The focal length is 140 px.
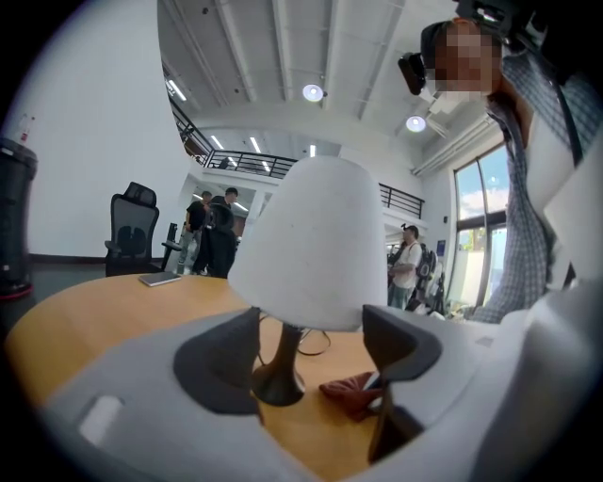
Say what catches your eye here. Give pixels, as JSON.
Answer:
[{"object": "cloth", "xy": [350, 390]}]

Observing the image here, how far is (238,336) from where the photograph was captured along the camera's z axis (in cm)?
6.0

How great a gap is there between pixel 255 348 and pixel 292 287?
0.167 ft

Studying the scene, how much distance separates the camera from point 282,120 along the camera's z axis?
3433mm

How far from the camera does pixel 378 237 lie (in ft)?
0.448

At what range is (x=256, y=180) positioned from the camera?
350.6 cm

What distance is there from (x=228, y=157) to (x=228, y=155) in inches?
5.88

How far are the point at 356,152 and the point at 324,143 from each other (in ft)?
3.302

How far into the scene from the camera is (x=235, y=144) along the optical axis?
166.78 inches

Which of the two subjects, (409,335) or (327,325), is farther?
(327,325)

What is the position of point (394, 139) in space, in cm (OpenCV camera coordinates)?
(283.6, -315.8, 352.2)

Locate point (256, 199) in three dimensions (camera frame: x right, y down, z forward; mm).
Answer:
(-1253, -1034, 3503)

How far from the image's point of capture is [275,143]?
4.111m

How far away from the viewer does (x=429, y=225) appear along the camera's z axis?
3.248 metres

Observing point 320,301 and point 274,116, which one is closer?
point 320,301

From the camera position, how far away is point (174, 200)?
203.8 cm

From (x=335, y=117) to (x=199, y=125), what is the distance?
14.856ft

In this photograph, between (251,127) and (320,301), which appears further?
(251,127)
